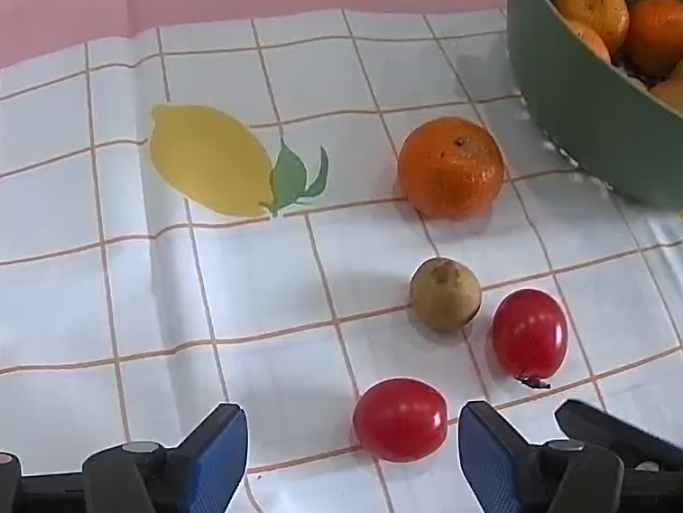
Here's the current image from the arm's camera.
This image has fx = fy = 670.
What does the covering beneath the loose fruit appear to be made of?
It appears to be made of fabric.
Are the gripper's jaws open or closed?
The gripper's jaws are open.
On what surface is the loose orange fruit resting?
A white tablecloth with a grid pattern
How far should the jaws open to grab the small brown fruit near (443,293) in cm? Answer in JSON.
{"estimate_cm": 2.8}
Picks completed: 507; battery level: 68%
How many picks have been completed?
507 picks
